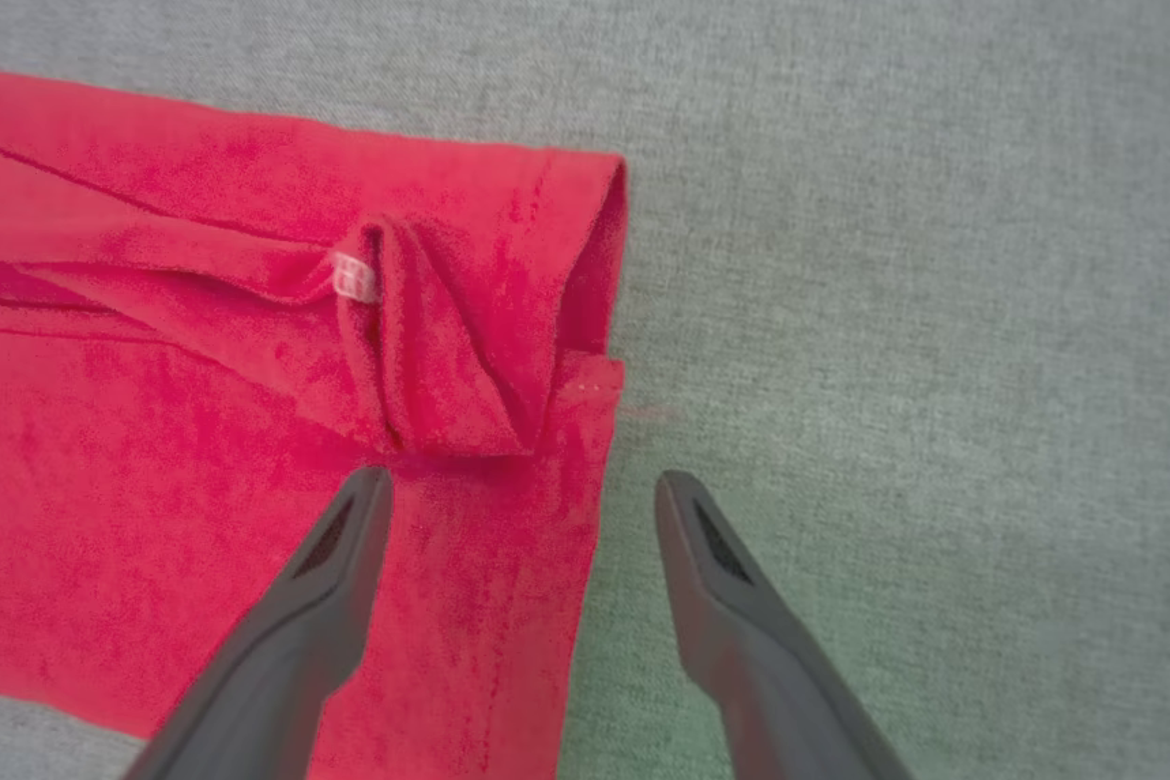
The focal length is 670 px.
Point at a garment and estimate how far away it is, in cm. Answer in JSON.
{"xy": [56, 315], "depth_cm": 14.0}
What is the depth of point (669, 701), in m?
0.128
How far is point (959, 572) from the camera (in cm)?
12.8
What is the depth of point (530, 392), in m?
0.119
